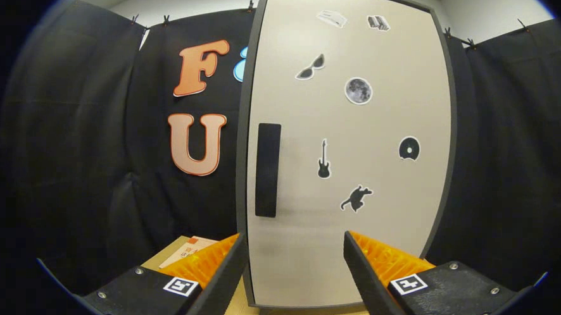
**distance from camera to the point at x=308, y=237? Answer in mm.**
308 millimeters

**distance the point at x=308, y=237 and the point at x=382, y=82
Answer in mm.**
299 millimeters

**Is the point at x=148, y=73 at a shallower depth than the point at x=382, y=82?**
no

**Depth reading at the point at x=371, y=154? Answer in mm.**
281 millimeters

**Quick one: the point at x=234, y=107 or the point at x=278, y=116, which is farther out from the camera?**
the point at x=234, y=107

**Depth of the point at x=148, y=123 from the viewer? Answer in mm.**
885 millimeters

